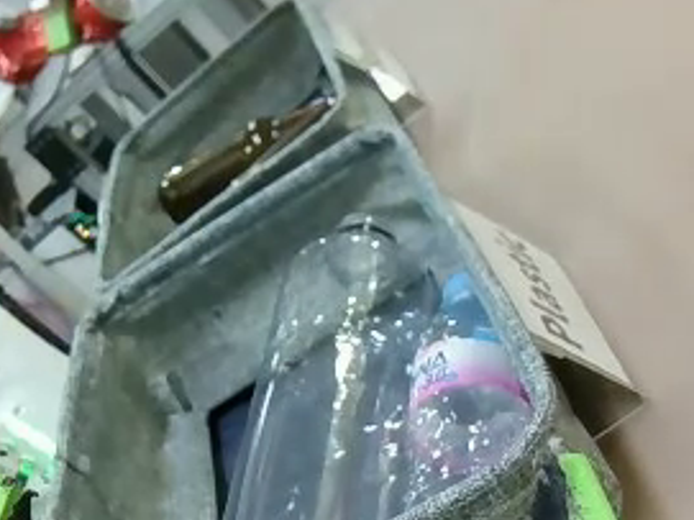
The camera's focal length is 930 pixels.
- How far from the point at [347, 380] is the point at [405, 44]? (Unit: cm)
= 36.4
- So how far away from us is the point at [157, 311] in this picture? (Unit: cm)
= 55.5
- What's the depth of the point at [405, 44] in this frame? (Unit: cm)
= 77.5
